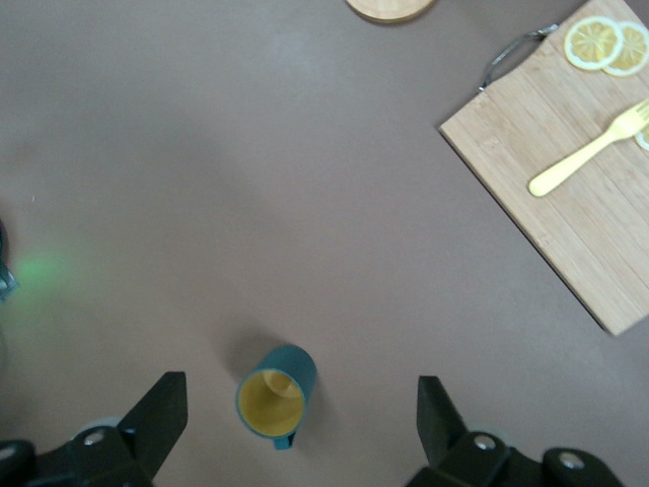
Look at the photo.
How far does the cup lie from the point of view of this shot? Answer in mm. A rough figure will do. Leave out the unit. 513
